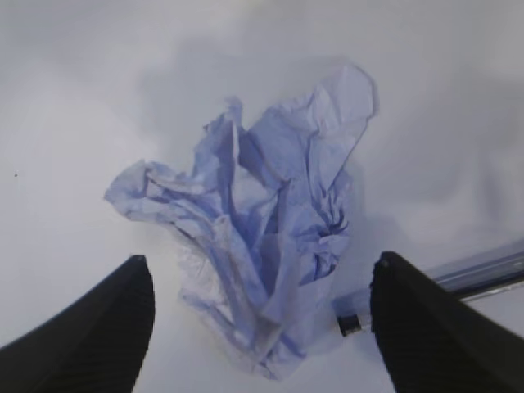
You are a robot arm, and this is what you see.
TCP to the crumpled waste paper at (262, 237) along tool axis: 6 mm
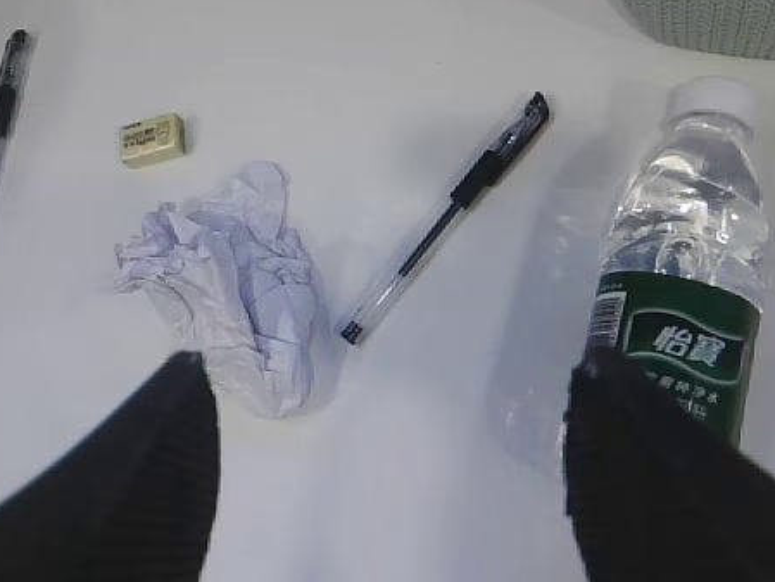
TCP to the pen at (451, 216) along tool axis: 260 mm
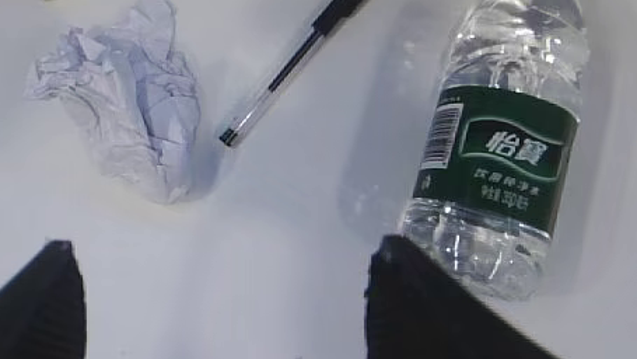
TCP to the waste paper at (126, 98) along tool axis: 221 mm
